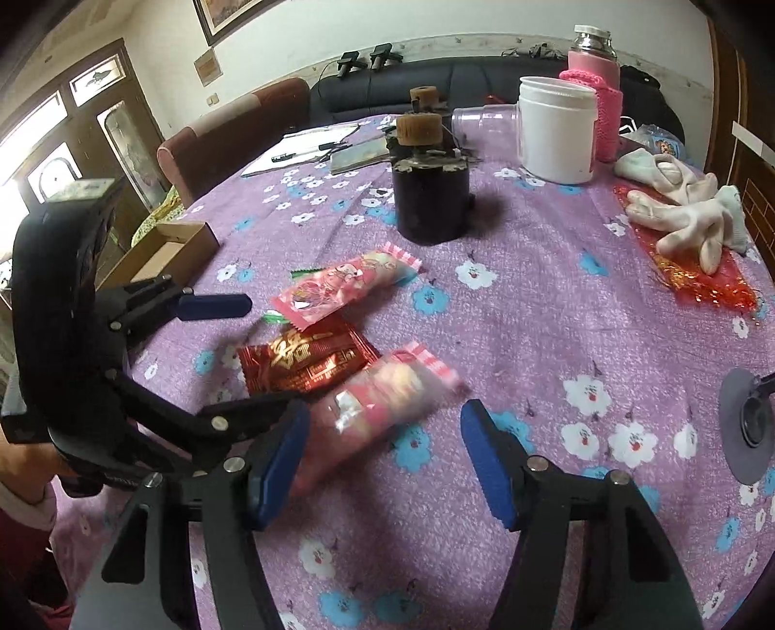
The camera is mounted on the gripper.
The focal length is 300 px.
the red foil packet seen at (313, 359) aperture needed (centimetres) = 3.3
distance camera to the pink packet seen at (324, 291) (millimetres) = 178
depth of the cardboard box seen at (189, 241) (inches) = 10.4
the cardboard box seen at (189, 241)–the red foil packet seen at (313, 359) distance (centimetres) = 23.2
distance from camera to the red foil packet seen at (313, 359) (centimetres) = 15.6
